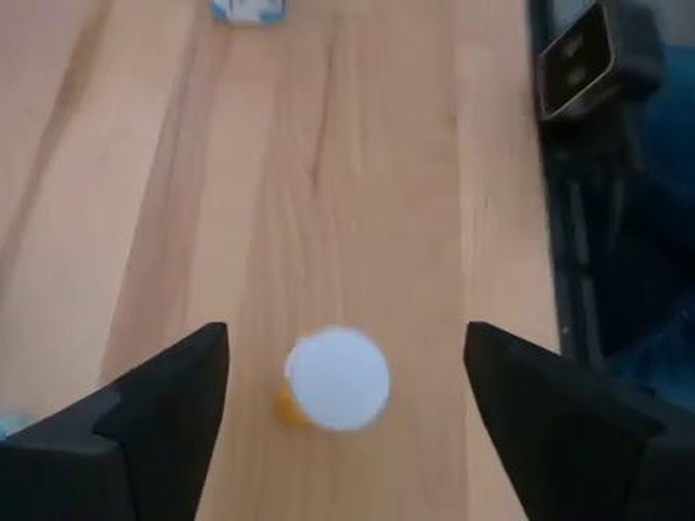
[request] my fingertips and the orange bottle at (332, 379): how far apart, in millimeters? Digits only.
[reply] 13
